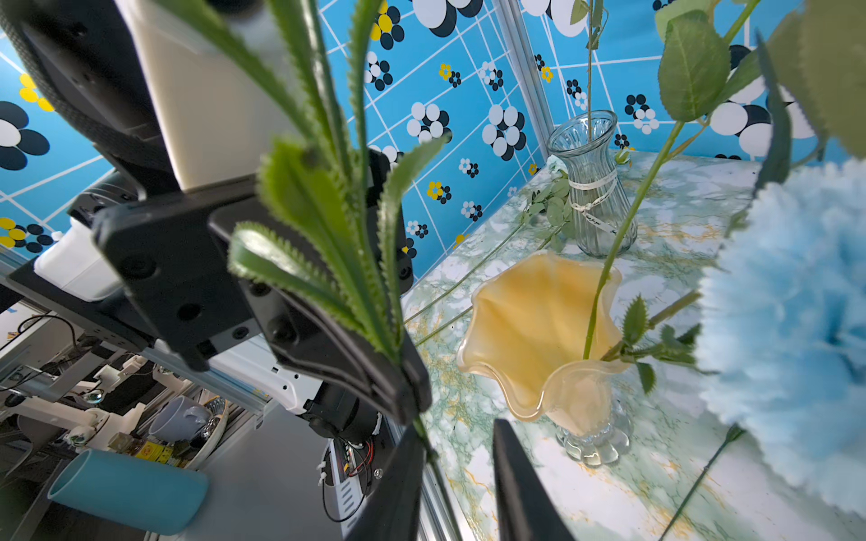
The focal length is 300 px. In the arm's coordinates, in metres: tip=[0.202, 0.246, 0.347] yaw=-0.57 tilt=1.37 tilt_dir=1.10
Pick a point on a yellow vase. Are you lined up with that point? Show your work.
Yellow vase: pixel (551, 391)
Spot straight below the gripper: (451, 436)
Offset right in the picture ≈ 0.020 m
Offset up in the picture ≈ 0.071 m
Picture right, in the arm's axes = (cos(yaw), sin(yaw)) = (cos(-0.57), sin(-0.57)) = (0.842, -0.540)
Picture up, in the arm's axes = (-sin(yaw), cos(yaw)) = (0.540, 0.842)
Move = offset right · picture right + offset up · picture up = 0.020 · (0.842, -0.540) + 0.071 · (0.540, 0.842) = (0.055, 0.049) m
Goal = tip + move = (0.202, 0.246) + (0.055, 0.049) = (0.257, 0.295) m
Distance to move = √(0.055² + 0.049²) = 0.074 m
Lined up (within 0.02 m)? 0.074 ≥ 0.02, so no
